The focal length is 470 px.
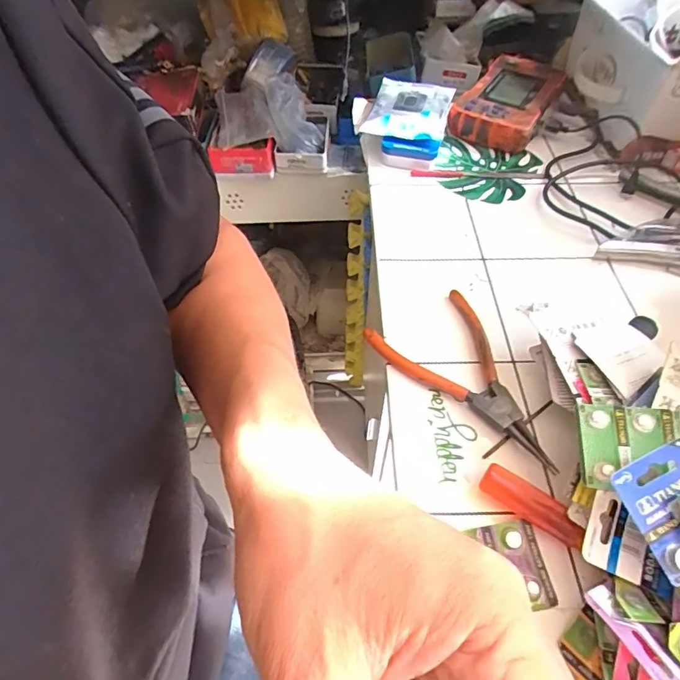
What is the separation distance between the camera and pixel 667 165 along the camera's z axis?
526 millimetres

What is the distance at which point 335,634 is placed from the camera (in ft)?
0.395

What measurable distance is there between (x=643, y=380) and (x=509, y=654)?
10.31 inches

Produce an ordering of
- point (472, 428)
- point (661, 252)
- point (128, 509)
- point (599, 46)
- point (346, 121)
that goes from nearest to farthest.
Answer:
point (128, 509)
point (472, 428)
point (661, 252)
point (599, 46)
point (346, 121)

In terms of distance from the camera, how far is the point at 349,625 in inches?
4.84

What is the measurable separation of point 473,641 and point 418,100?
0.560 meters

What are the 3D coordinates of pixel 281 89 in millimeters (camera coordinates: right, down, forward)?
(-89, -383, 722)

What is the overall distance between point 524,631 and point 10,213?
0.199 m

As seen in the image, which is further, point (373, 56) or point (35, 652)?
point (373, 56)

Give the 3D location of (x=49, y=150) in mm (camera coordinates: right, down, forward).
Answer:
(-100, -65, 163)

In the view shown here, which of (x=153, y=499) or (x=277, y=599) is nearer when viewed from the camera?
(x=277, y=599)

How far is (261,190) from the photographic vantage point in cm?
77.6

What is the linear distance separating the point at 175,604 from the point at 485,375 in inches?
10.03

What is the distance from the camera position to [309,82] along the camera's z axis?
88.4 cm

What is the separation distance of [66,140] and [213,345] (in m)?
0.105

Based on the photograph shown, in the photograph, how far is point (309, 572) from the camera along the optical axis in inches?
4.99

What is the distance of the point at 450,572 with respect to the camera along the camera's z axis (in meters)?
0.125

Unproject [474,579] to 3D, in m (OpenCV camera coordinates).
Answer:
(0.035, 0.063, 0.124)

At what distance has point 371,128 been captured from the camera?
1.748 ft

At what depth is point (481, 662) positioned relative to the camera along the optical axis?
118 millimetres

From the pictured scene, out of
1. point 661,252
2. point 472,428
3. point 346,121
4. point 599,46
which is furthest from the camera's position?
point 346,121

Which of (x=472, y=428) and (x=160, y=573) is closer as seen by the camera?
(x=160, y=573)
